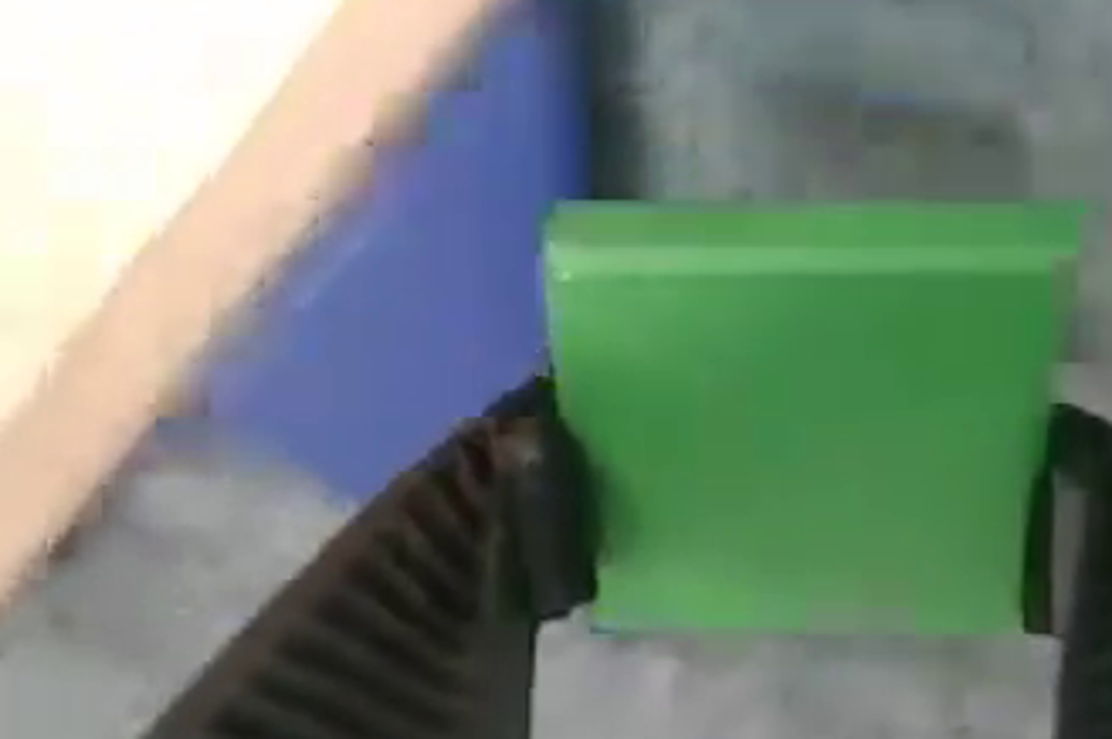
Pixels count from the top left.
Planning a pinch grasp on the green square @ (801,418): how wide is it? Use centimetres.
3.6 cm
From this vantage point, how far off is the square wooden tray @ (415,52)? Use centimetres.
11.4 cm
